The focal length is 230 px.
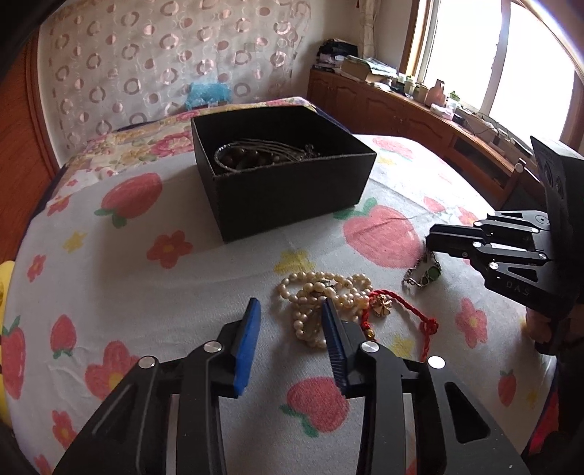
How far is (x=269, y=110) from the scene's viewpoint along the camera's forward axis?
0.209 metres

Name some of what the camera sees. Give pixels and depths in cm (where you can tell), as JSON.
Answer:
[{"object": "bracelet", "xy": [423, 273]}, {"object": "black box", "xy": [285, 189], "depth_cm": 14.6}, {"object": "pearl necklace", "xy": [321, 295]}]

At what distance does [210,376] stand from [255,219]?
0.363ft

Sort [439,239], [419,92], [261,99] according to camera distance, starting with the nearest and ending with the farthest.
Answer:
[439,239] < [419,92] < [261,99]

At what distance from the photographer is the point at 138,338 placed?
0.346ft

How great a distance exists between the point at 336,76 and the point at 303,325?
203.2 centimetres

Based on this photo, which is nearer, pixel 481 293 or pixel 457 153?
pixel 481 293

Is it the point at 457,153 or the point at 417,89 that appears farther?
the point at 417,89

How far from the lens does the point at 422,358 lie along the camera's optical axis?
0.379 ft

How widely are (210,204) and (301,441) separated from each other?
7.23 inches

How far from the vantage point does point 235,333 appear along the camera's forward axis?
3.35 inches

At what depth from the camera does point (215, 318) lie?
0.123 metres

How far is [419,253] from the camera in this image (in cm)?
17.4

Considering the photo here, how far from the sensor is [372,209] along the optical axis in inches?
7.95

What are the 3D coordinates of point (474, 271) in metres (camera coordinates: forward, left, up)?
(0.169, -0.182, -0.023)

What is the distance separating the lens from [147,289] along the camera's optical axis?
0.416 ft

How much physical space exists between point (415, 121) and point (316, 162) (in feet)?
4.556

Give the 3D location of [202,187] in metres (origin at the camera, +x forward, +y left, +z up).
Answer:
(0.197, 0.085, 0.058)
